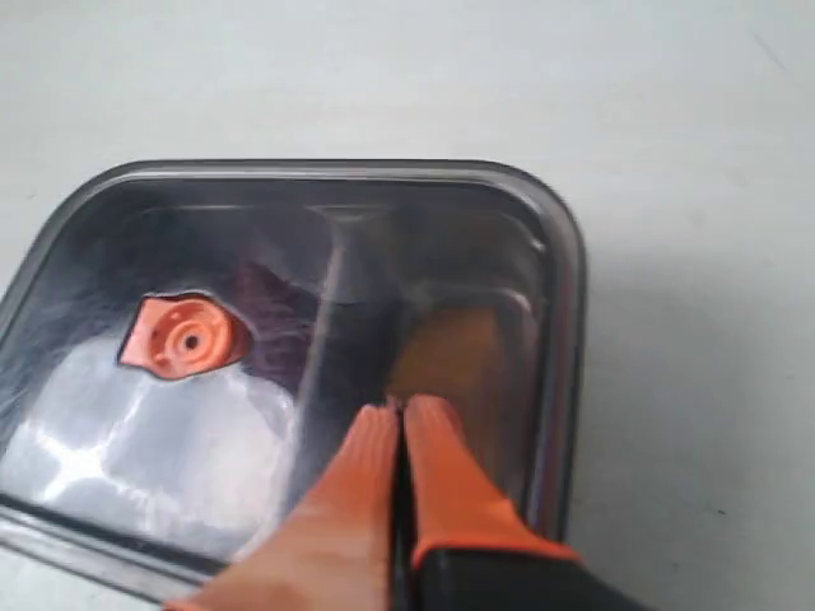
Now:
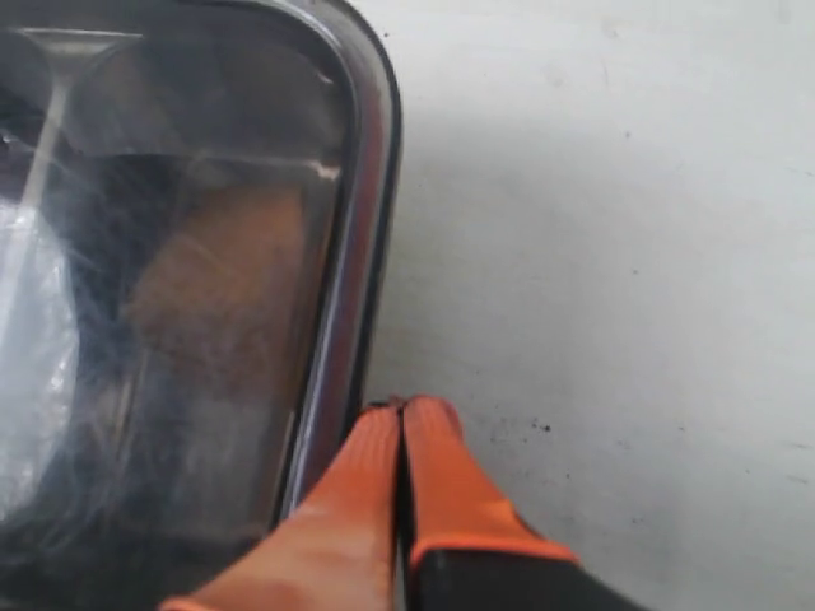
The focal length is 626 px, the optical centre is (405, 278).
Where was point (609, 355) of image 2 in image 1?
[774, 449]
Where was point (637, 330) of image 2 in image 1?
[799, 428]
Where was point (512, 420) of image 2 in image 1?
[687, 503]
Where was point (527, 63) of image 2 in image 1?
[681, 208]
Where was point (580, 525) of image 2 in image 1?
[755, 599]
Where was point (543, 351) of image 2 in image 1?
[711, 444]
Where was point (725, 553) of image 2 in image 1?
out of view
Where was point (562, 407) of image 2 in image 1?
[732, 494]
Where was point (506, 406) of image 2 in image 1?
[680, 491]
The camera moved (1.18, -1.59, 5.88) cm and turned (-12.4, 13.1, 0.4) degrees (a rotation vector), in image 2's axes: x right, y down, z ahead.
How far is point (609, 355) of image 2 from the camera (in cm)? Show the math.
Same point in image 1: (774, 449)
Lens distortion: small
Without the rotation = (774, 449) rotated by (12.4, -13.1, -0.4) degrees = (594, 298)
Parallax in y = 298 - 355 = -57 px
Pixels from centre = 298 - 278 = 20 px
Depth = (focal length * move down - pixels from centre * move ahead) / parallax = (626 * (-1.59) - 20 * 5.88) / (-57) = (-995.34 - 117.6) / (-57) = -1112.94 / (-57) = 19.5 cm
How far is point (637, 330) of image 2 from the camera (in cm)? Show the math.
Same point in image 1: (799, 428)
Lens distortion: small
Without the rotation = (799, 428) rotated by (12.4, -13.1, -0.4) degrees = (615, 279)
Parallax in y = 279 - 330 = -51 px
Pixels from centre = 279 - 278 = 1 px
Depth = (focal length * move down - pixels from centre * move ahead) / parallax = (626 * (-1.59) - 1 * 5.88) / (-51) = (-995.34 - 5.88) / (-51) = -1001.22 / (-51) = 19.6 cm
